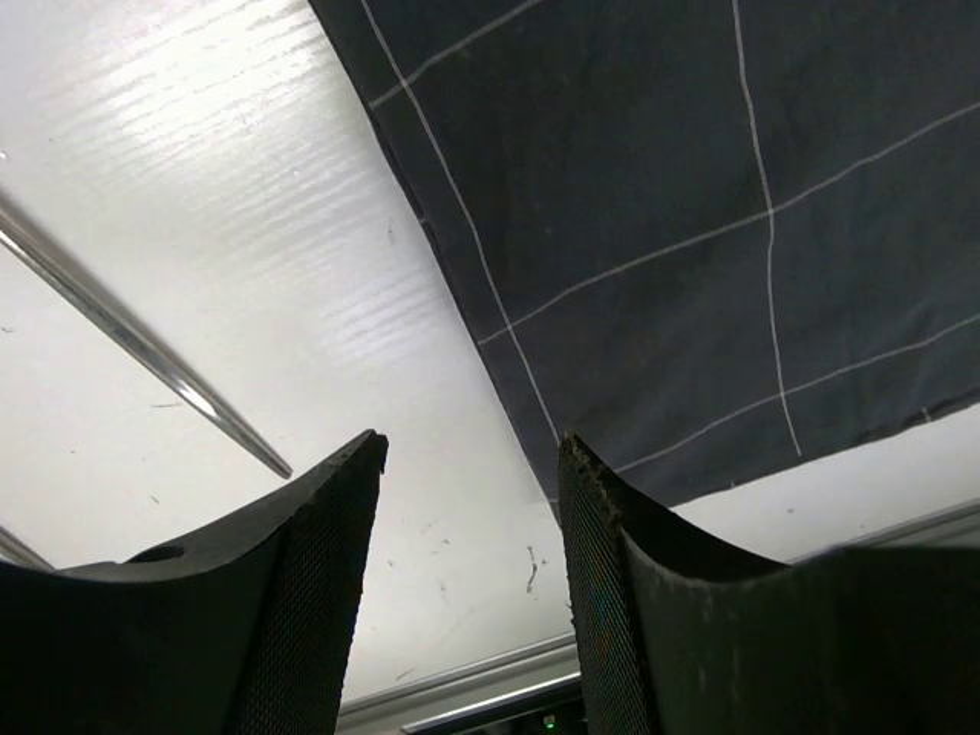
(1) hmm, the thin metal utensil near (25, 241)... left of my hand or right?
Solution: left
(2) Along the gripper's pointing direction, how far is the fingertip plane from the thin metal utensil near (25, 241) in millimetres?
Solution: 71 millimetres
